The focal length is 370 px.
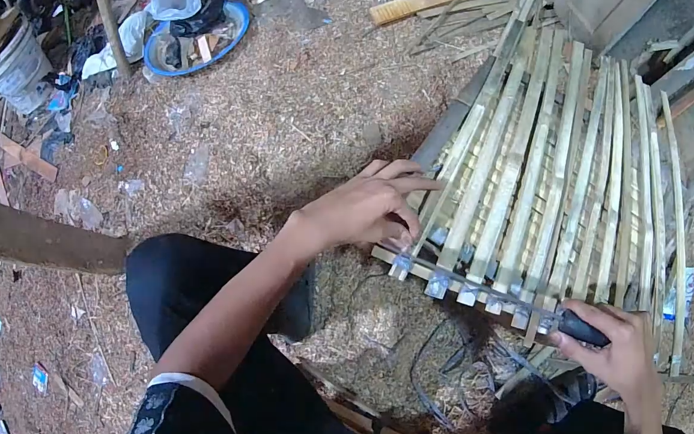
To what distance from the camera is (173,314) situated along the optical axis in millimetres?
365

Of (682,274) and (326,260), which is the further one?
(326,260)

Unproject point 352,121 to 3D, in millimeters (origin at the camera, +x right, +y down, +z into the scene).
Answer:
(12, -243, 930)

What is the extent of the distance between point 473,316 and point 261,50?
3.236 feet

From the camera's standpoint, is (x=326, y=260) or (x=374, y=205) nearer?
(x=374, y=205)

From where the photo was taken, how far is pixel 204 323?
342 millimetres

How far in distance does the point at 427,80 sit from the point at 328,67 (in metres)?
0.290

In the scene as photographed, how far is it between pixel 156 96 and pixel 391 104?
800 millimetres

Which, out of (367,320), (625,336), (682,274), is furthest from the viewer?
(367,320)

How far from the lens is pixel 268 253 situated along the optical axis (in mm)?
377

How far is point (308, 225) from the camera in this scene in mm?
398

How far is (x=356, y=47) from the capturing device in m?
1.023

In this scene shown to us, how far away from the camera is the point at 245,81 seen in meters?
1.059

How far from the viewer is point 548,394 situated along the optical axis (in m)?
0.666

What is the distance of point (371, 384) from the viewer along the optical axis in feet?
2.521

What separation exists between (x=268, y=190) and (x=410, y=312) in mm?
450

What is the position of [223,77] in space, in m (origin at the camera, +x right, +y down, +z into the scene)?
(-0.405, -0.431, 1.072)

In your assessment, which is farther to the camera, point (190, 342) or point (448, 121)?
point (448, 121)

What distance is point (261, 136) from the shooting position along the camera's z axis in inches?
38.13

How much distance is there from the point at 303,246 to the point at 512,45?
0.493 meters

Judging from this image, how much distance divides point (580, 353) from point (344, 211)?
302 millimetres

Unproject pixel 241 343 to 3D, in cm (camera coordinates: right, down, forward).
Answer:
(-11.3, 13.1, 35.9)

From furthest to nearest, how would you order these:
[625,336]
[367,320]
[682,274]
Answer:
[367,320]
[682,274]
[625,336]
